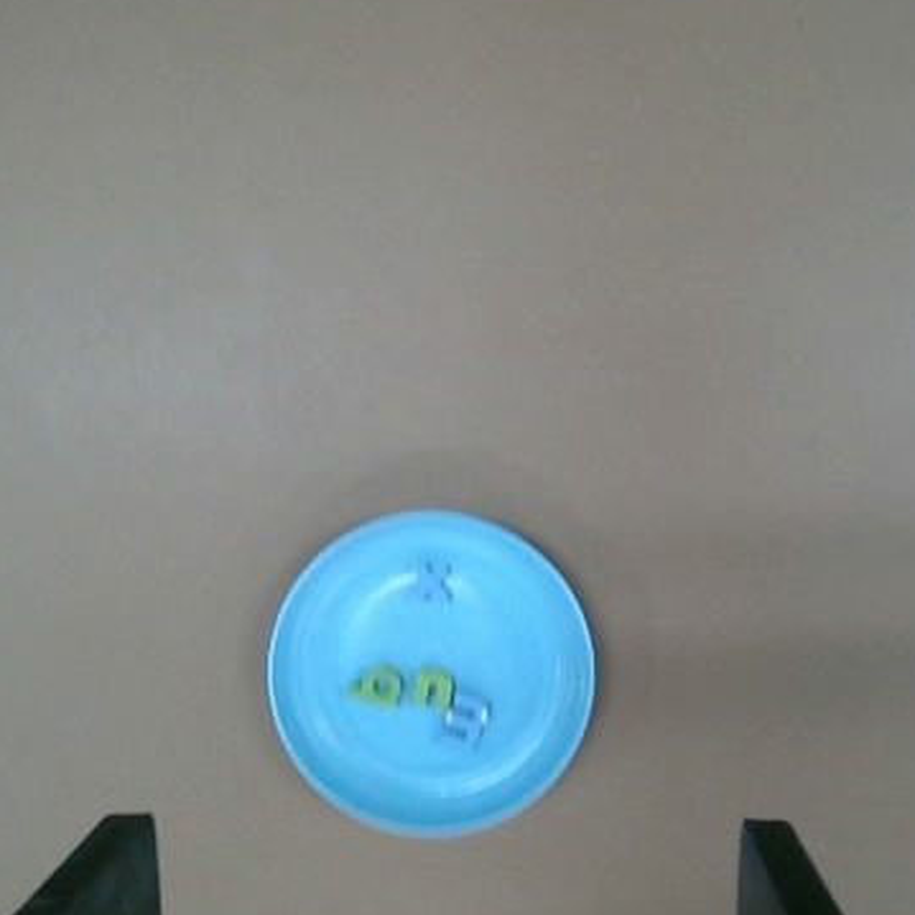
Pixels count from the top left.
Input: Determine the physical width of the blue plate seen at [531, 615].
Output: 20.1 centimetres wide.
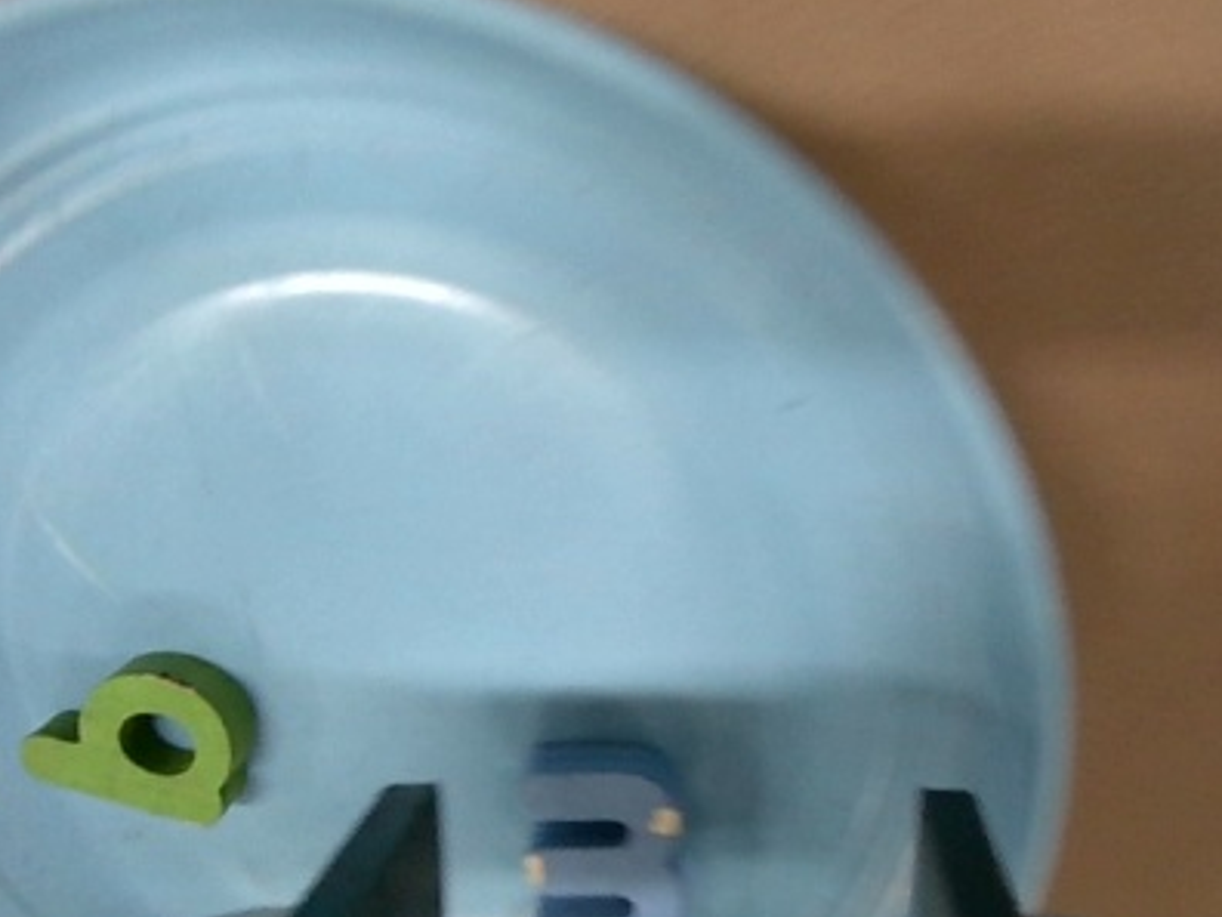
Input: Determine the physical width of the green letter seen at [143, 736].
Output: 2.6 centimetres wide.
